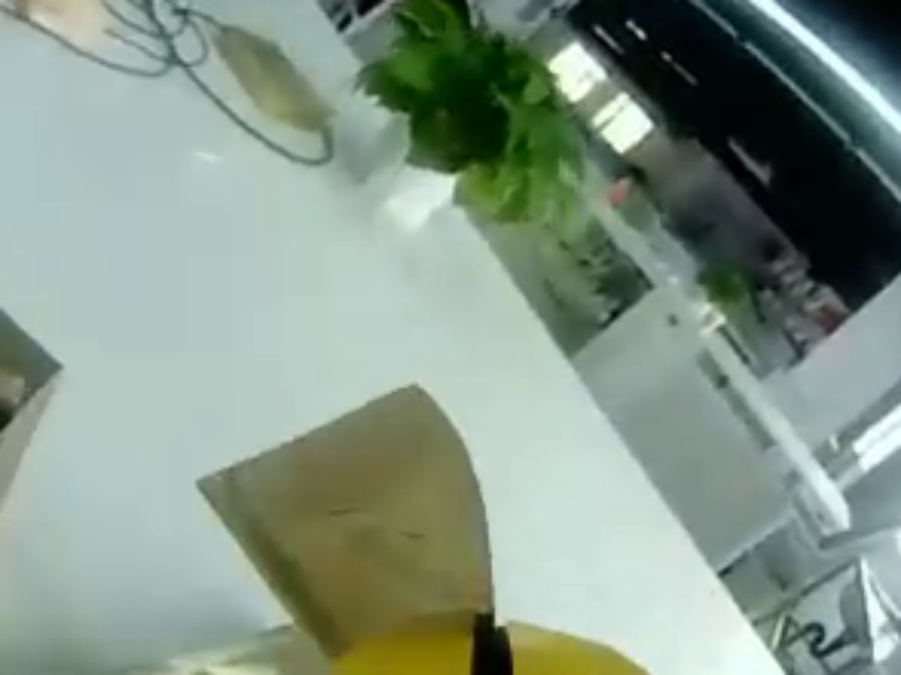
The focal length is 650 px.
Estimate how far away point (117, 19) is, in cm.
64.3
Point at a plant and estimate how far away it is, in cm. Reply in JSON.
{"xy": [493, 123], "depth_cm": 79.9}
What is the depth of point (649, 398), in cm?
115.0
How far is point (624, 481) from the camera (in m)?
0.934
